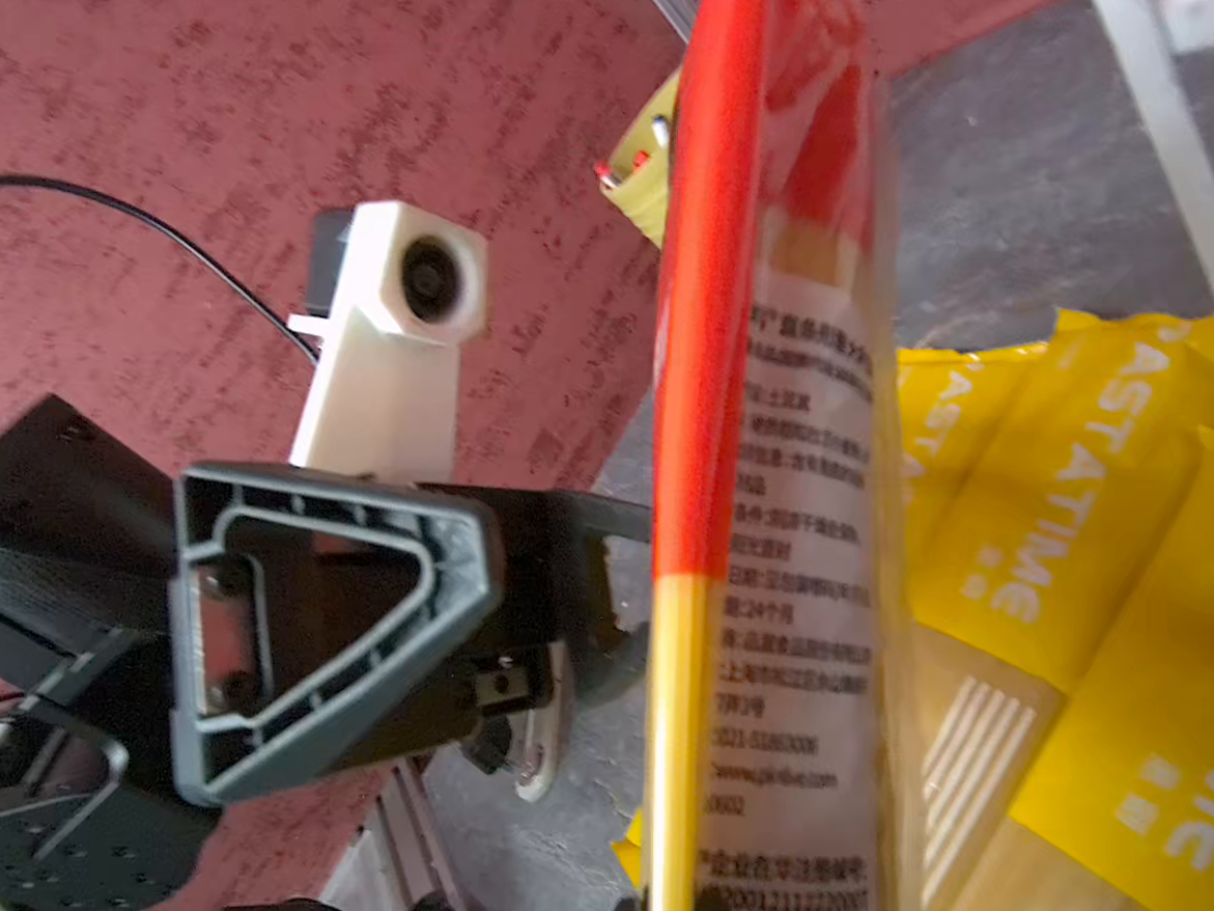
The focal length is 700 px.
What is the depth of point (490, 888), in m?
0.470
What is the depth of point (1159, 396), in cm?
26.0
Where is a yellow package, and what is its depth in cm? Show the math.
Location: (1060, 512)
Edge pixels: (977, 648), (1172, 317)
Apparent span = √((1172 − 977)² + (648 − 317)²) = 384 px
Physical span ≈ 14.1 cm
Depth = focal length × physical span ÷ apparent span = 700 × 14.1 ÷ 384 = 25.7 cm
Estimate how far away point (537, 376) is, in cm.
68.3
